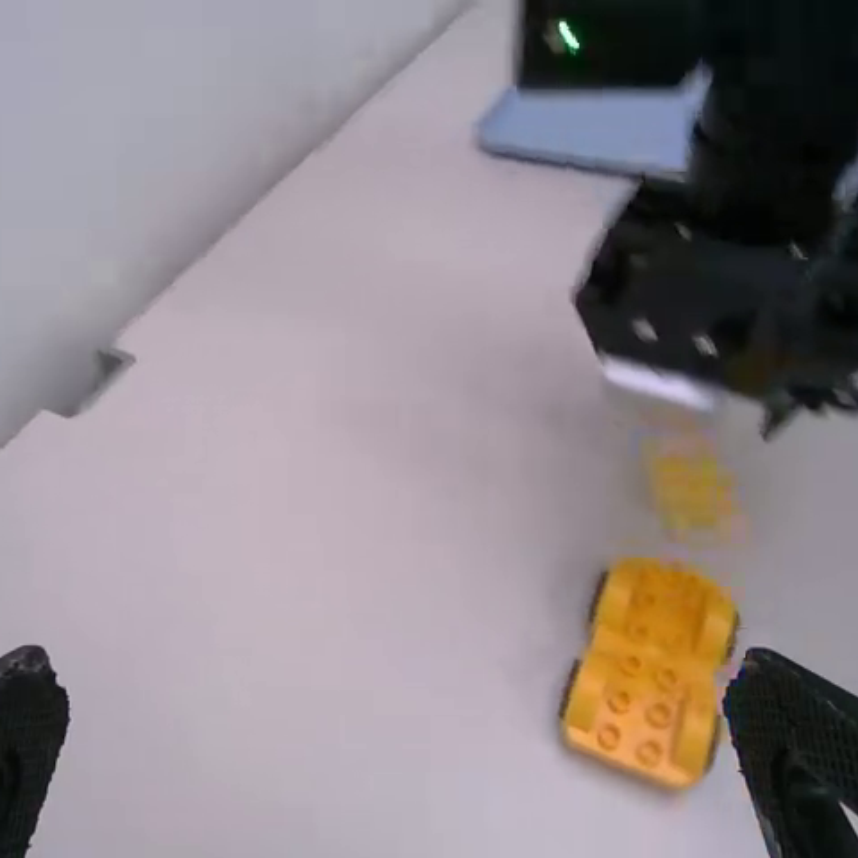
What's the sideways correction so the jaws line up with the yellow car at 642,698?
right 10.5 centimetres

7 centimetres forward along the gripper axis — would that still leave it short of the yellow car at 642,698?
yep

in my own camera frame should I move up or down so I'm pointing straight at the yellow car at 642,698
down

